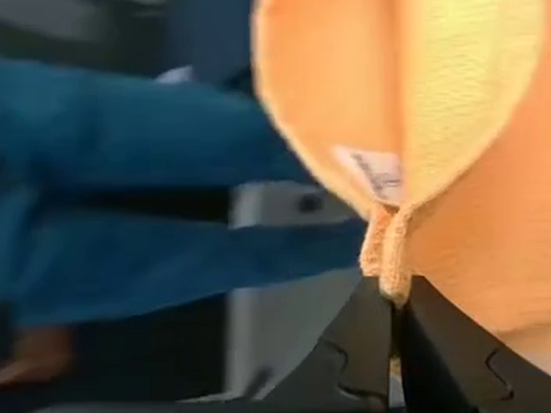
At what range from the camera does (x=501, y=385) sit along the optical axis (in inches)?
2.30

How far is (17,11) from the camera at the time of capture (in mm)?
1331

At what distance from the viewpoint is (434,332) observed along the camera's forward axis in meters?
0.08

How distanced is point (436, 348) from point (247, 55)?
108.4 centimetres

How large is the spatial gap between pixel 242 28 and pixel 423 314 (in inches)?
44.03

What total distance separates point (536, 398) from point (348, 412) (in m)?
0.03

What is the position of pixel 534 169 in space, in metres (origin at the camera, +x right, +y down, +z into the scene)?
(0.092, -0.013, 0.169)

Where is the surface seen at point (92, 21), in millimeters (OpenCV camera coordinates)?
(-468, -485, 1400)

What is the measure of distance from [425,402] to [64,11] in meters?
1.49

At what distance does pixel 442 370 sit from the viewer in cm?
6.8

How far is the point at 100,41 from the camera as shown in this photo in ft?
4.67

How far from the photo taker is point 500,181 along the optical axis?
16.5 cm

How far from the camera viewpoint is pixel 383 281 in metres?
0.09

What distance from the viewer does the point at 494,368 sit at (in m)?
0.06

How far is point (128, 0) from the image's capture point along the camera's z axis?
4.957 feet

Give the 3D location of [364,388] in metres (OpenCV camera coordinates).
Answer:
(0.011, 0.022, 0.060)
